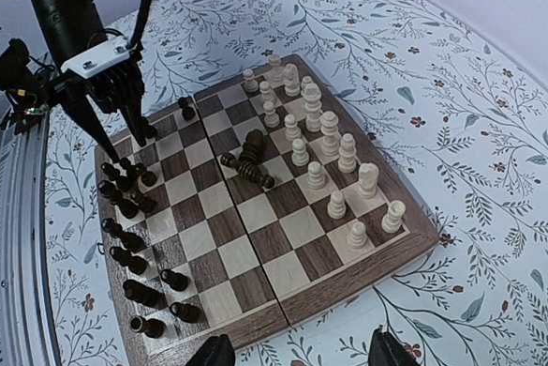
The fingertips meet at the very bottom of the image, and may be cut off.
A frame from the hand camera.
(1) hmm, the dark pawn located at (173, 279)... left of my hand or right? Use a full sentence.
Solution: To bring the tool in line with the dark pawn located at (173, 279), nudge it left.
(2) Along the line the hand is pointing, how far ahead of the fingertips does the board located at (288, 265) lie? [cm] Use a full sentence.
Solution: The approach depth from the fingertips to the board located at (288, 265) is about 14 centimetres.
(3) What's the along-axis gap between the gripper tips and the dark pawn located at (173, 279)? [cm] Use a full sentence.
Solution: Along the tool axis, the dark pawn located at (173, 279) sits beyond the tool tip by 12 centimetres.
